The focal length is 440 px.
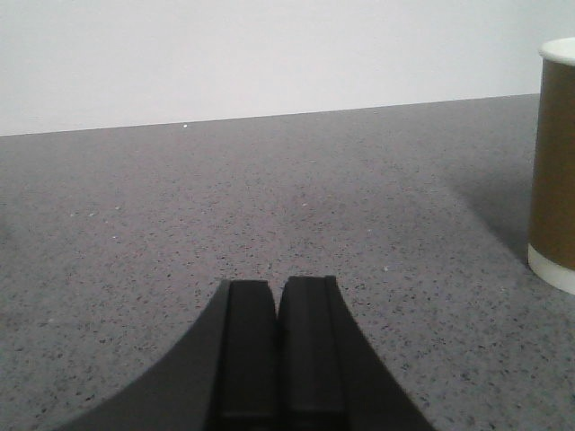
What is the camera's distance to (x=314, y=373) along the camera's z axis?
0.076 metres

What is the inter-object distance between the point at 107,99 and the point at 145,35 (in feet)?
0.343

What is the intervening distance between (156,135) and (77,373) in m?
0.401

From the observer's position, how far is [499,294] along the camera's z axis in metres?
0.264

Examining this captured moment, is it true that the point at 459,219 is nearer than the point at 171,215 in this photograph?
Yes

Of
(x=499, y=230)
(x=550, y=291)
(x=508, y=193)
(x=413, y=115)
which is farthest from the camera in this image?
(x=413, y=115)

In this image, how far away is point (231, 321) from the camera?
9.3cm

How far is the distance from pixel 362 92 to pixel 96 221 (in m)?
0.401

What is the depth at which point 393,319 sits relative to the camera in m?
0.251

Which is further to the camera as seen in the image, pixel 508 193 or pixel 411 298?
pixel 508 193

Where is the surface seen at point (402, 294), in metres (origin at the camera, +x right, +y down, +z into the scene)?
(0.076, 0.059, 0.269)

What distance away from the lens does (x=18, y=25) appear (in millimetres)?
567

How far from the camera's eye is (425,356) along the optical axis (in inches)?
8.87

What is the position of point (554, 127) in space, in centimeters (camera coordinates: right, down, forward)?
(14.4, -3.6, 23.3)

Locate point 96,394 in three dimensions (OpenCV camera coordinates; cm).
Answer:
(-8.7, 9.5, 21.6)

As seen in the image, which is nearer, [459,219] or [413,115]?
[459,219]

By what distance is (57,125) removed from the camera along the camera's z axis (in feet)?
2.063

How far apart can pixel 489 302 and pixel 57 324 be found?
0.830ft

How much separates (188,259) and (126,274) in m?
0.043

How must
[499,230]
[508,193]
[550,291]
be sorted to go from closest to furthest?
[550,291] → [499,230] → [508,193]

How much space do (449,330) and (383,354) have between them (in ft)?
0.138

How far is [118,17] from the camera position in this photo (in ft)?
1.862

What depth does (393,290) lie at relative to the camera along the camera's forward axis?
0.897 feet
